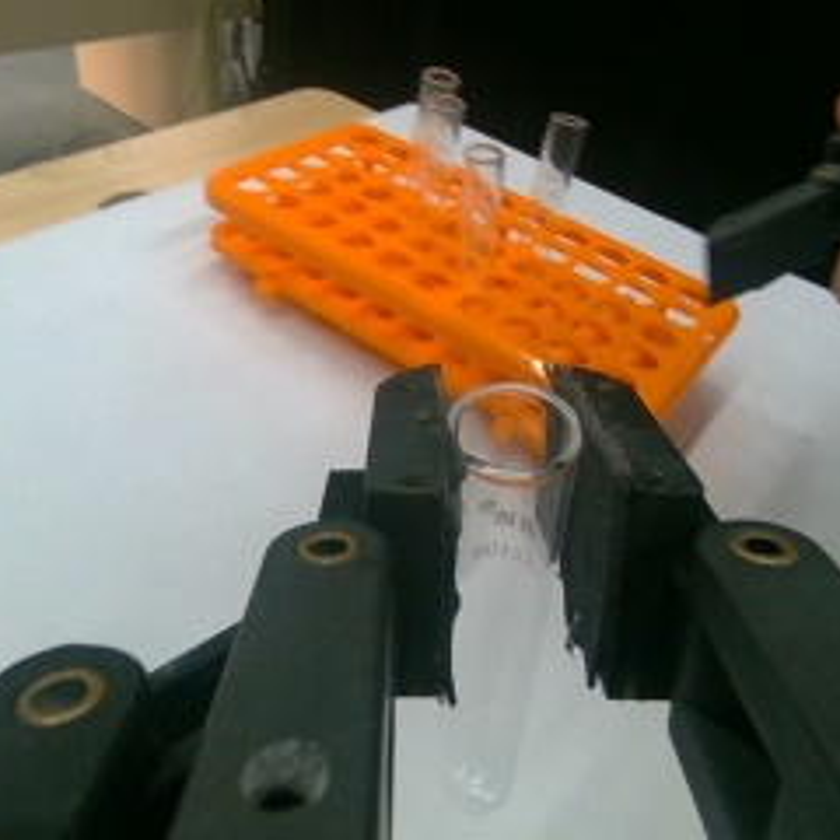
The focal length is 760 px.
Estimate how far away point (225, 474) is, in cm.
29.9
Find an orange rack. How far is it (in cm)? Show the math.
Location: (330, 232)
Endpoints: (224, 171), (683, 386)
Span in pixels = sqrt((683 - 224)^2 + (386 - 171)^2) = 507 px
Physical span: about 24.2 cm
Depth = focal length * physical span / span in pixels = 760 * 24.2 / 507 = 36.3 cm
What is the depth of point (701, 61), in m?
1.01
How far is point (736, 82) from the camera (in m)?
0.99
